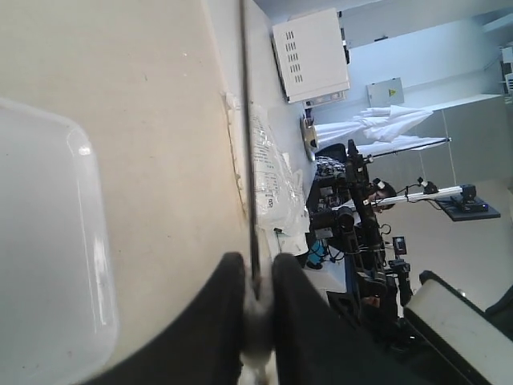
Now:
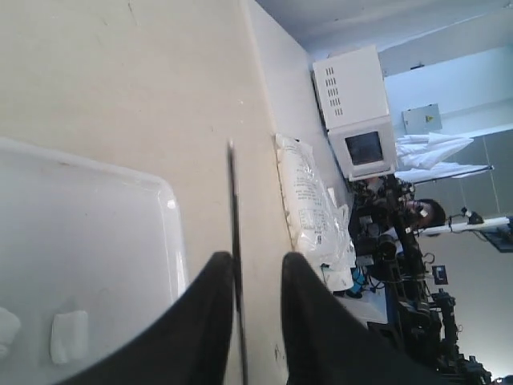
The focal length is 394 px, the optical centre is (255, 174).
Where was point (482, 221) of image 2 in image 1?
[437, 191]
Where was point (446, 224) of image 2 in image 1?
[402, 195]
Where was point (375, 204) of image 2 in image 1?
[335, 175]
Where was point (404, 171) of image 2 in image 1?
[367, 144]
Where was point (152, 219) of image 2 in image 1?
[60, 166]
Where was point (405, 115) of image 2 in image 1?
[370, 88]
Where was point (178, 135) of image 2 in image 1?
[99, 78]
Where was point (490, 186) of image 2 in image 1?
[447, 158]
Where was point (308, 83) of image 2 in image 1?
[267, 48]
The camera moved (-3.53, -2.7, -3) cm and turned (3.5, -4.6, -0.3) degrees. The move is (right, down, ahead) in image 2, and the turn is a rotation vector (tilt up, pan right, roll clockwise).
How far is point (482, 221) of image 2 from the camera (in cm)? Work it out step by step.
Match in image 1: (437, 191)
Lens distortion: small
With the camera's turn undone = (437, 191) rotated by (-3.5, 4.6, 0.3) degrees = (478, 218)
Disparity in x = 478 - 482 = -4 px, too small to triangulate
Estimated depth ~ 163.0 cm
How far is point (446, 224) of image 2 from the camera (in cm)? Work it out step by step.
Match in image 1: (402, 195)
Lens distortion: small
With the camera's turn undone = (402, 195) rotated by (-3.5, 4.6, 0.3) degrees = (440, 221)
Disparity in x = 440 - 446 = -6 px, too small to triangulate
Estimated depth ~ 170.3 cm
